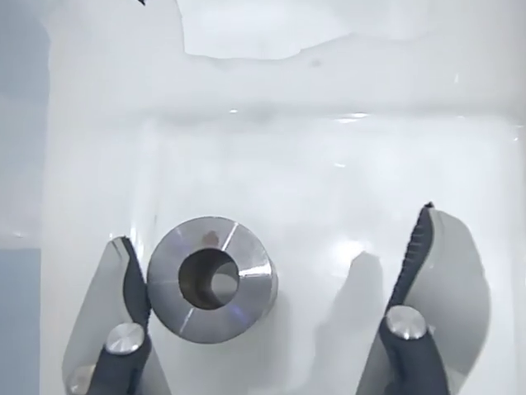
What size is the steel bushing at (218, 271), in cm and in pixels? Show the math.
Real size ≈ 3.6 cm
Edge pixels: (160, 319), (258, 240)
Size in the image = √((258 - 160)² + (319 - 240)²) = 126 px
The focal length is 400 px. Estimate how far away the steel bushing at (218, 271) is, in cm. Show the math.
Depth = focal length · real size / size in the image = 400 · 3.6 / 126 = 11.4 cm
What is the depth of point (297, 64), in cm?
14.3
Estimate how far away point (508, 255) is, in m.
0.159
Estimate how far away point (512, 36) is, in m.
0.123
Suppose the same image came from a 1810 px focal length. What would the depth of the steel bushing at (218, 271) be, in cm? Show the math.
Depth = focal length · real size / size in the image = 1810 · 3.6 / 126 = 51.7 cm
